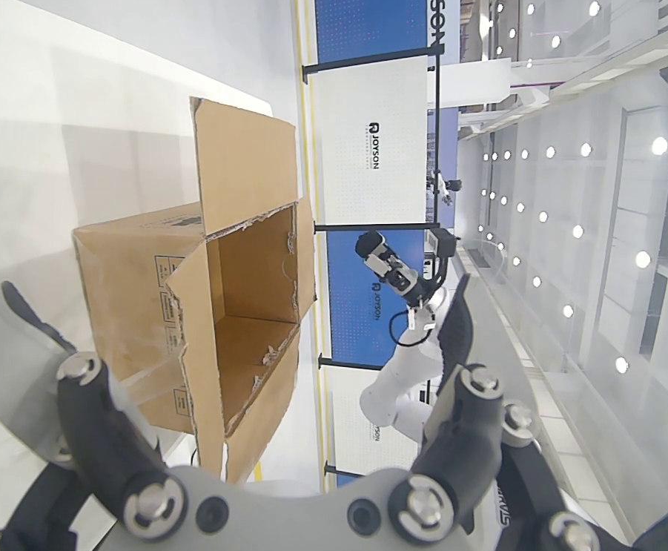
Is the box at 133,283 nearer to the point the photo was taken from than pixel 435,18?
yes
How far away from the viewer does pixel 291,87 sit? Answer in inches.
112.1
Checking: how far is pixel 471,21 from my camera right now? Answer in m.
6.006
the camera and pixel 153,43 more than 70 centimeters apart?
yes
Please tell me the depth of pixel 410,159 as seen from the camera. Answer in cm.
312.8
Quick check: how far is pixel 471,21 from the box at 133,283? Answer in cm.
756.6
